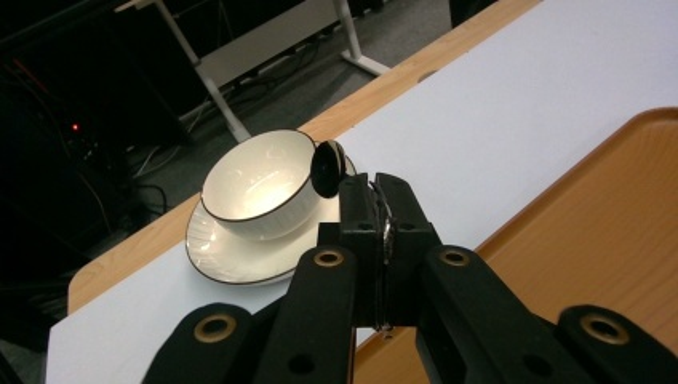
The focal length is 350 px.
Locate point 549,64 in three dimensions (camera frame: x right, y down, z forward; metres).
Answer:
(0.247, -0.150, 0.405)

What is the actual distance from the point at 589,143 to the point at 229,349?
1.194ft

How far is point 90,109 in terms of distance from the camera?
1.708m

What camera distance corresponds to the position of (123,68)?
54.06 inches

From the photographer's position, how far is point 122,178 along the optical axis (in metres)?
1.578

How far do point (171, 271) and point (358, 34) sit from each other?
6.740 ft

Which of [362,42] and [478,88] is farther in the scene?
[362,42]

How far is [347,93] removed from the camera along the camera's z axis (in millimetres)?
1691

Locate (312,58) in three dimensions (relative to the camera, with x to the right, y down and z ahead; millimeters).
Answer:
(-160, -806, 2086)

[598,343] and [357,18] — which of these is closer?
[598,343]

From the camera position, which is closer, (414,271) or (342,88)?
(414,271)

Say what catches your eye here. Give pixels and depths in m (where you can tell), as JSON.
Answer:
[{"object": "empty wooden tray", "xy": [600, 232], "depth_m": 0.253}, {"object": "matching saucer", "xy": [227, 264], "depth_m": 0.328}, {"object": "white bowl", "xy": [255, 181], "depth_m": 0.358}, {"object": "black spoon", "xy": [328, 168]}]

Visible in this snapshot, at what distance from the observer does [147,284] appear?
0.363 m

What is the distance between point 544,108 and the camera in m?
0.361

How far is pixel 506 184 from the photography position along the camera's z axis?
0.312m

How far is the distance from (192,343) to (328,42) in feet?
7.629

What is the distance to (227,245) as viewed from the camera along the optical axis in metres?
0.348

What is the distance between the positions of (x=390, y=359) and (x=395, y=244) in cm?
18.9
